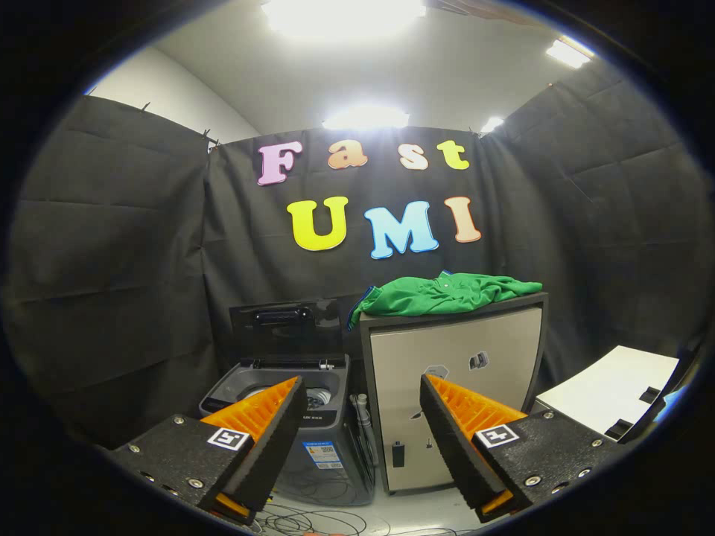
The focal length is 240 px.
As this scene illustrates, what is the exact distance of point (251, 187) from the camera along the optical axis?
114.2cm

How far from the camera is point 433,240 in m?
1.200

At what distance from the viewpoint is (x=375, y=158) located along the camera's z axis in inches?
50.02

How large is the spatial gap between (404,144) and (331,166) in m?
0.470

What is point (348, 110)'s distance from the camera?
89.35 inches

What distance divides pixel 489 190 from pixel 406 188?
1.672ft

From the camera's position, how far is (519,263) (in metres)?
1.059

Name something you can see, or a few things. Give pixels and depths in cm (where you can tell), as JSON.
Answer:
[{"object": "grey hose", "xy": [364, 428]}, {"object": "beige cabinet", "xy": [502, 369], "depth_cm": 36.4}, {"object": "green clothes", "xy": [444, 293]}, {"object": "washing machine", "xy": [321, 434], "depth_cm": 36.1}]

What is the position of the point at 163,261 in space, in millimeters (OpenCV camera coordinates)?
(-827, -42, 797)

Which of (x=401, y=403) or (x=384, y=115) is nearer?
(x=401, y=403)

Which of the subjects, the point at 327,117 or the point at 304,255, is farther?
the point at 327,117

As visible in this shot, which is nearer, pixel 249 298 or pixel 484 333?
pixel 484 333

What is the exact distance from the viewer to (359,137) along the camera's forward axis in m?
1.283

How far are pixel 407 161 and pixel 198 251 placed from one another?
1.253 m

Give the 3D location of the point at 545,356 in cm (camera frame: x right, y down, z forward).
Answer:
(90.6, 48.3, 84.0)

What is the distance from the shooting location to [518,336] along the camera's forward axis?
0.366m

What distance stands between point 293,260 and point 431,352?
36.78 inches

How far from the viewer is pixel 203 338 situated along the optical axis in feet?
3.092
